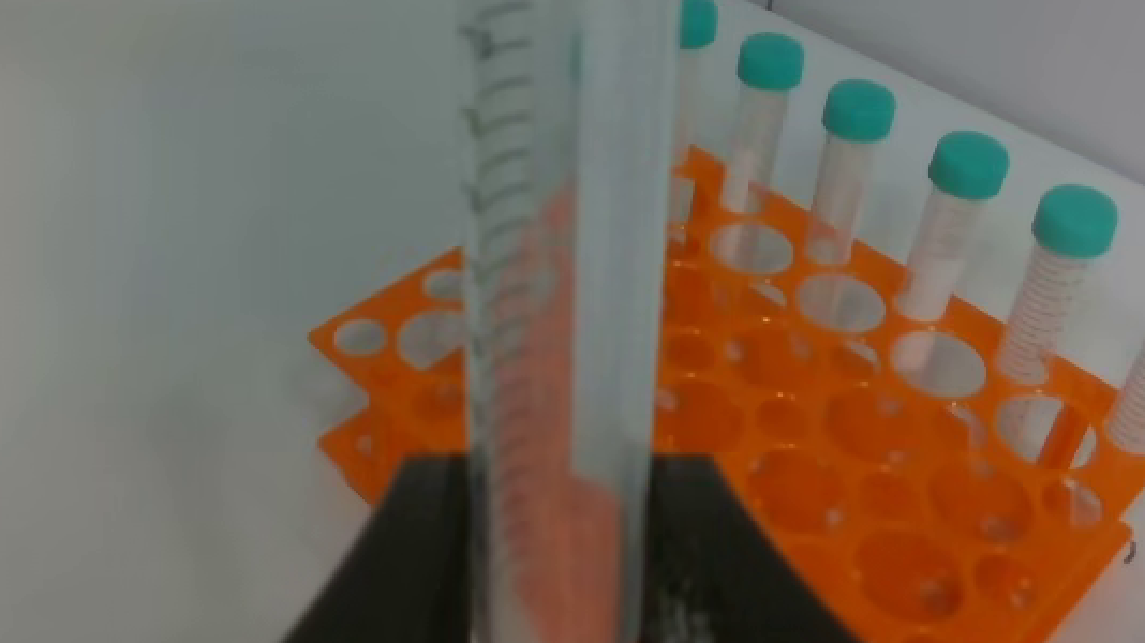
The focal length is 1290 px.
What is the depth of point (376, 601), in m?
0.090
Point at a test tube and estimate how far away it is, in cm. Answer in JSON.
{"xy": [858, 114], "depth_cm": 38.7}
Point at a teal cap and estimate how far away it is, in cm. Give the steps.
Pixel: (1077, 217)
Edge pixels: (1066, 256), (1084, 188)
Size in pixels = sqrt((1084 - 1066)^2 + (256 - 188)^2) = 70 px
Physical size ≈ 2.0 cm
Depth = focal length * physical size / size in pixels = 1290 * 2.0 / 70 = 36.9 cm
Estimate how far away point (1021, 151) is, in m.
0.575
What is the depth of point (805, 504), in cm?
35.1
